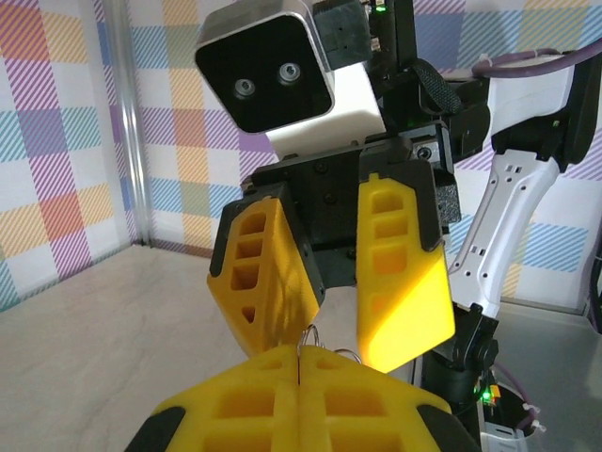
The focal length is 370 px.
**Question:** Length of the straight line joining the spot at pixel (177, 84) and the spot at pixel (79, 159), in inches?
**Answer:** 10.9

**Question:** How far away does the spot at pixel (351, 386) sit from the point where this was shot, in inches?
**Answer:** 2.8

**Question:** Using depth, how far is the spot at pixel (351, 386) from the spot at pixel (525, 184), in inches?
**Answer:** 16.8

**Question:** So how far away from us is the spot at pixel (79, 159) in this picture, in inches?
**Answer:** 32.0

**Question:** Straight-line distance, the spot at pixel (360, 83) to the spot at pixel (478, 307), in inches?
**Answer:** 14.0

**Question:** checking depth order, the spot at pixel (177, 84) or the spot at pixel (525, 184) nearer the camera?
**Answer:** spot at pixel (525, 184)

